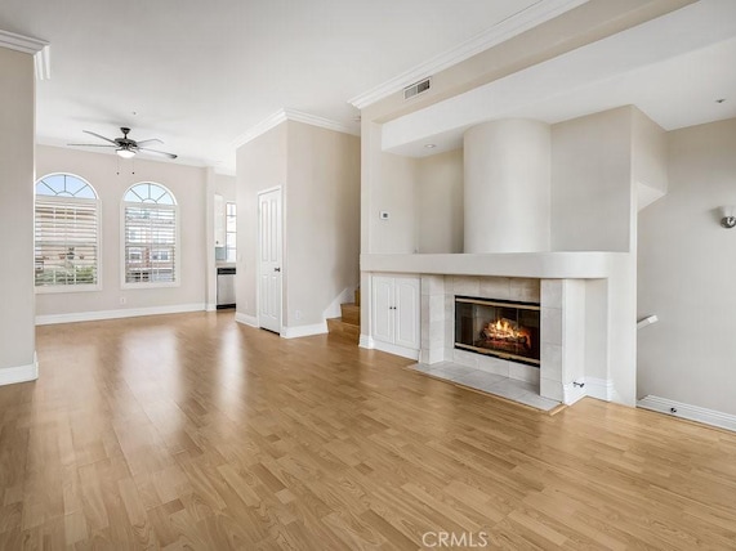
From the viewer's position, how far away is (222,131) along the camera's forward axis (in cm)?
660

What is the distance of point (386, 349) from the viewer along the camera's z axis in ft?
15.9

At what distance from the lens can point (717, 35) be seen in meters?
2.38

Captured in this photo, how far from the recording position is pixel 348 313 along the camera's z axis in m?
5.80

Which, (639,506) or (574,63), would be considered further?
(574,63)

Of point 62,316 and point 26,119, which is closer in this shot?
point 26,119

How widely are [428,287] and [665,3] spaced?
290 cm

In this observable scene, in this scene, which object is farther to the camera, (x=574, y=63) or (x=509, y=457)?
(x=574, y=63)

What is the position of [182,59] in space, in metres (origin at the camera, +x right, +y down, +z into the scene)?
(-1.96, -2.29, 4.16)

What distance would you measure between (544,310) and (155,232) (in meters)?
7.85

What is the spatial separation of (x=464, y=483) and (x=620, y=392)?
2.20 m

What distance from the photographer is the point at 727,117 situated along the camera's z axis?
358cm

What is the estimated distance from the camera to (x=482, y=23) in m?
3.34

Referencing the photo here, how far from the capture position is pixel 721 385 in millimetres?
3736

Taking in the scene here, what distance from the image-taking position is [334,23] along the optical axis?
3.45m

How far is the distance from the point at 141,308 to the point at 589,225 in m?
8.16

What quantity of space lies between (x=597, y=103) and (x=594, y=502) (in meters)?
3.15

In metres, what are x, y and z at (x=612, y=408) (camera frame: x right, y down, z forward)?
(1.97, 1.07, 3.01)

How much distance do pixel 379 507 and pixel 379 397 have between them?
1464 mm

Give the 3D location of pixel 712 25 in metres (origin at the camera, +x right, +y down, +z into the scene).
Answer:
(2.23, -1.62, 2.41)

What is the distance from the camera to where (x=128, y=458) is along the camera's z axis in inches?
90.9

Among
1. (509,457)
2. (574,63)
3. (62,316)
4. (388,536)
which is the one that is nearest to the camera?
(388,536)

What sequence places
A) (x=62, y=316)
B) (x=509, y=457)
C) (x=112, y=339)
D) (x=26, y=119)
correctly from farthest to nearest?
(x=62, y=316) → (x=112, y=339) → (x=26, y=119) → (x=509, y=457)
